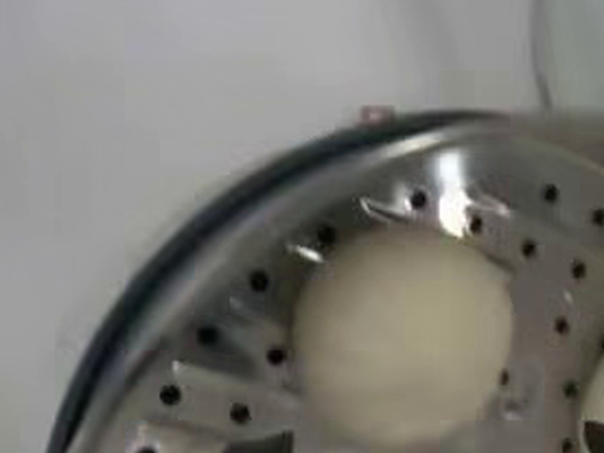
what depth is pixel (x=211, y=82) at
Report lengths in metres. Digits only.
0.38
Estimate how far from the lens pixel (x=189, y=395) is. Report lengths in metres. Digits only.
0.25
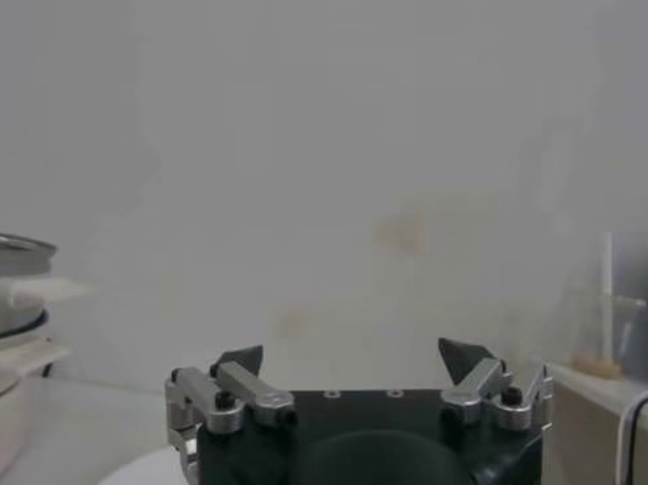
what depth is pixel (x=411, y=166) at
Report lengths in metres. Digits only.
0.72
Estimate how far from the lens pixel (x=302, y=58) is. Report lengths in metres. Digits only.
0.71
